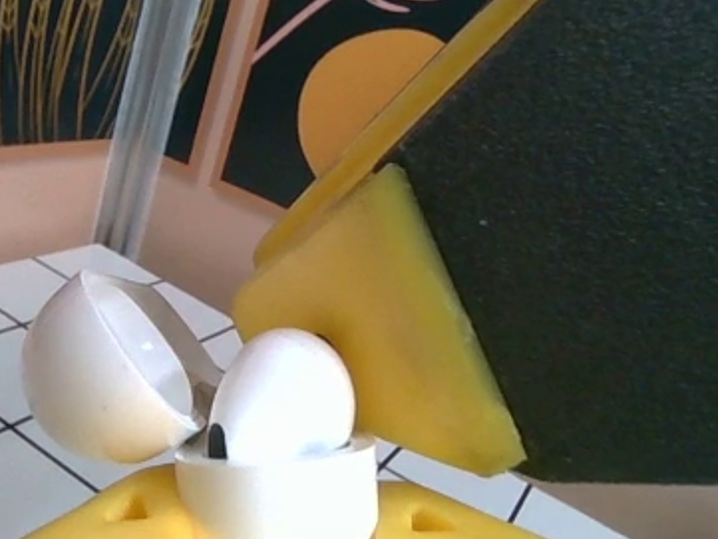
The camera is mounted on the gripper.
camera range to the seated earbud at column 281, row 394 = 8.1 centimetres.
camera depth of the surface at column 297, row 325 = 9.2 centimetres.
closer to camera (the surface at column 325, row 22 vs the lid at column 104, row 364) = The lid at column 104, row 364.
